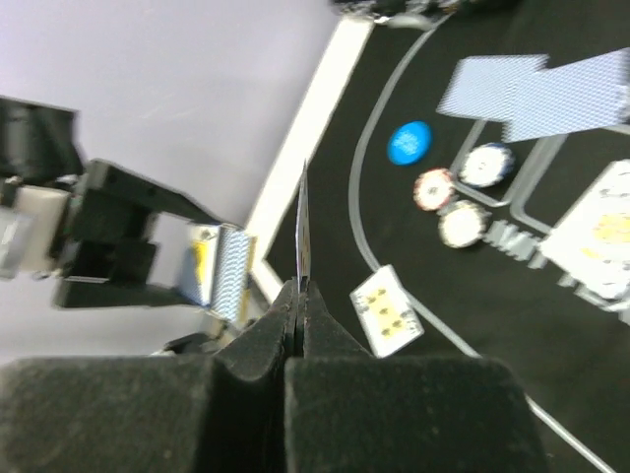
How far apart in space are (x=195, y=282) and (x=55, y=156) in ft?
0.458

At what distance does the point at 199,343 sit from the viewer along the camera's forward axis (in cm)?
50.7

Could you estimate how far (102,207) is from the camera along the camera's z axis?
28.3 cm

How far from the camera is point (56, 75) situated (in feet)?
1.645

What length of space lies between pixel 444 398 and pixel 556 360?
12.88 inches

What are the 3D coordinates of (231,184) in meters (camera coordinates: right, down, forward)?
(-0.157, -0.099, 0.710)

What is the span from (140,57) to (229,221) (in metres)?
0.314

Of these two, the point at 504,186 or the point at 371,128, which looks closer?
the point at 504,186

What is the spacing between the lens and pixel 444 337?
37.2cm

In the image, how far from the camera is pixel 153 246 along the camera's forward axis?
0.340 m

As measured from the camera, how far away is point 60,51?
1.613 feet

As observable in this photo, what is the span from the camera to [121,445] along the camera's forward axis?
0.097 feet

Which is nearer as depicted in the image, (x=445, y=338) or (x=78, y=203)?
(x=78, y=203)

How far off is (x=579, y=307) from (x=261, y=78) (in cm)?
55.3

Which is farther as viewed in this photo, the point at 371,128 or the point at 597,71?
the point at 371,128

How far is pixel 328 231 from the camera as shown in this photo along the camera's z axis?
53.2cm

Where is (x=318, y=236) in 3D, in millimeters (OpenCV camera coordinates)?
(1, -4, 547)
